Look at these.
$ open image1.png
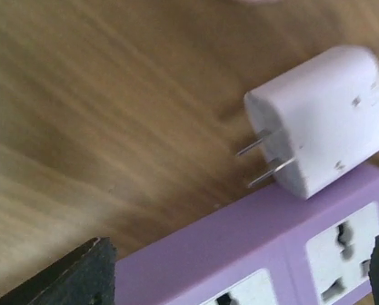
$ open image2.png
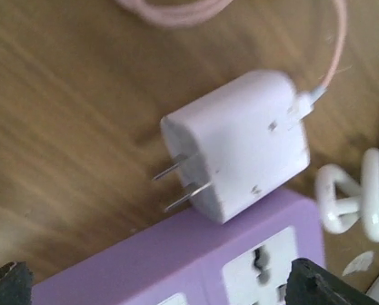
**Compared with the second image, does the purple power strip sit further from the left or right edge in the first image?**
left

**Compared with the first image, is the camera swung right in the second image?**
yes

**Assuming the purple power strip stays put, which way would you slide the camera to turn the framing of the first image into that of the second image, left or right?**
right

